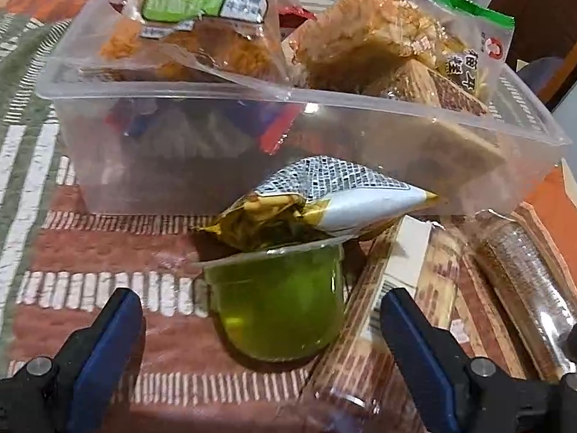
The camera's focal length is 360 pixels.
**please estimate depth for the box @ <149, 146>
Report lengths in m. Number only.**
0.12

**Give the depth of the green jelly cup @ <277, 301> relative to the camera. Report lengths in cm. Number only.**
11

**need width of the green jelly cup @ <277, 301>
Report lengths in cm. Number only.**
4

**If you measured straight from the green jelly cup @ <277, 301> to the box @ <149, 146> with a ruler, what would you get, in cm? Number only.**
7

